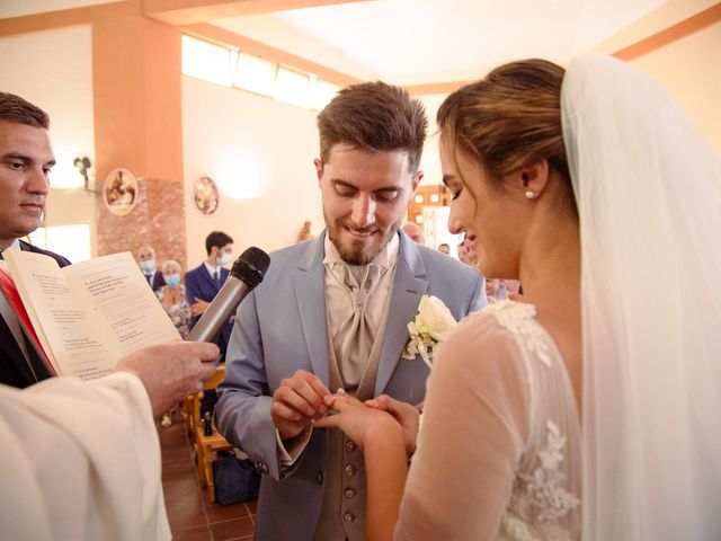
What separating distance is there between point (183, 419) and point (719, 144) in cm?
827

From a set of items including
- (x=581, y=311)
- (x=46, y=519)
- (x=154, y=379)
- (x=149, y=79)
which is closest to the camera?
(x=46, y=519)

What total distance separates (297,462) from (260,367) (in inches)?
13.8

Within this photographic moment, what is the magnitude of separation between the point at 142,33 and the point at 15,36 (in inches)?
88.5

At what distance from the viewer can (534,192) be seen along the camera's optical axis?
1044 mm

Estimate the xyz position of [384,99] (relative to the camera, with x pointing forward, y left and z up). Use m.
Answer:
(1.82, -0.08, 0.58)

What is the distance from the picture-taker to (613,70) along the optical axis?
3.44 feet

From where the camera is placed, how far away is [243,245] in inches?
357

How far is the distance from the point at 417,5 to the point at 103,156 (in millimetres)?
5330

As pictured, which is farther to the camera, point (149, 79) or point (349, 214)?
point (149, 79)

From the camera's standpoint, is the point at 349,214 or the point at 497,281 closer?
the point at 349,214

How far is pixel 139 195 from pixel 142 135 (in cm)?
83

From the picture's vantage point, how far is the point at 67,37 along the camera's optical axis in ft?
25.2

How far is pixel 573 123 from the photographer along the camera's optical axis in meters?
0.99

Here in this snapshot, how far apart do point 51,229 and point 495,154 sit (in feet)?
27.5

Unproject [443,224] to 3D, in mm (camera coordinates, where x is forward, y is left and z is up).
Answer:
(12062, -1870, 1031)

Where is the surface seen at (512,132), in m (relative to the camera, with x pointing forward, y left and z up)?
(1.02, -0.29, 0.26)

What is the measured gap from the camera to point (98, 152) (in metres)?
7.57

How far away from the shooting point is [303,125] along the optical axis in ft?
33.0

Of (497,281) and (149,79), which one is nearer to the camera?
(497,281)

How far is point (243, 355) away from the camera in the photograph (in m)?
1.80

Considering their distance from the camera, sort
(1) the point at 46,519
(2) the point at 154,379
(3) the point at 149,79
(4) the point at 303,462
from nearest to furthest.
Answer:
(1) the point at 46,519 → (2) the point at 154,379 → (4) the point at 303,462 → (3) the point at 149,79

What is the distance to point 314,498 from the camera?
5.37 feet
